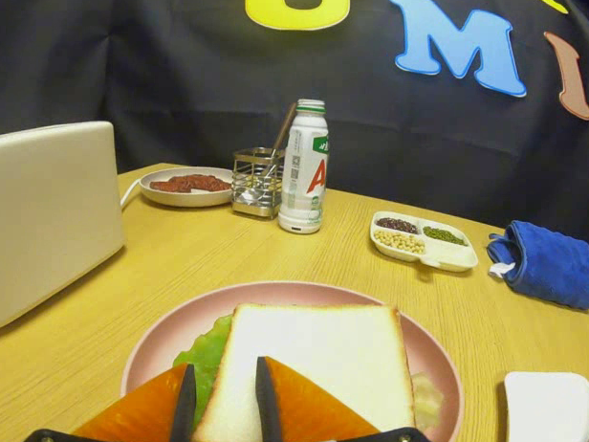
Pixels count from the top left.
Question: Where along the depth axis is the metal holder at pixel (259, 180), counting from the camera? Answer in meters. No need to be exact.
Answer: 0.45 m

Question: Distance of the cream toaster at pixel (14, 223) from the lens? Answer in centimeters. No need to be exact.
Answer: 16 cm

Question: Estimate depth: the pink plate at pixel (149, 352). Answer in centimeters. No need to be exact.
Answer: 16 cm

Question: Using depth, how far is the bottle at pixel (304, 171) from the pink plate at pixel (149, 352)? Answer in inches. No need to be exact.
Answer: 12 in

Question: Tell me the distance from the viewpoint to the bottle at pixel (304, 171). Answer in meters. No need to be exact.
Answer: 0.40 m

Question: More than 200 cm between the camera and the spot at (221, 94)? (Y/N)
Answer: N

